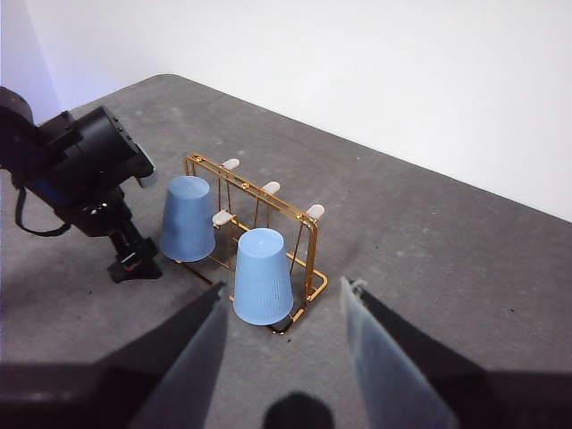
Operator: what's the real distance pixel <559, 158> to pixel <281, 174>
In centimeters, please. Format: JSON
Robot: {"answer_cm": 50.8}
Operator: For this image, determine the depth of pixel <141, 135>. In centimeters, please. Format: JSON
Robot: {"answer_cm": 87.5}
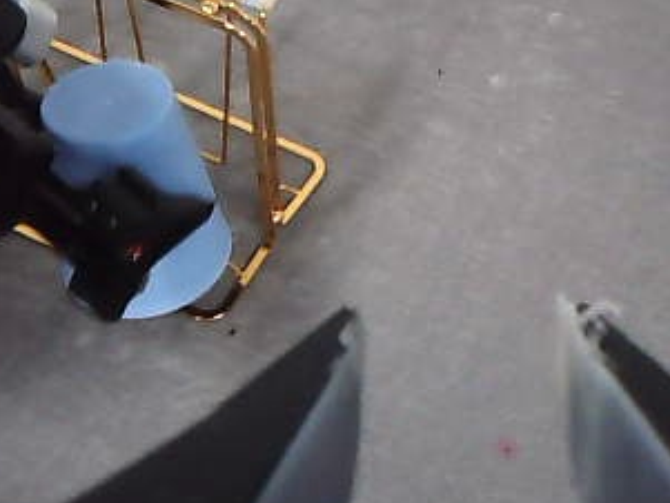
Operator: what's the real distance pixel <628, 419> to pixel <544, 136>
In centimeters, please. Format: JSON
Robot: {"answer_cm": 55.4}
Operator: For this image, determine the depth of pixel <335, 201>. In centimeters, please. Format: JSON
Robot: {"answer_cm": 60.2}
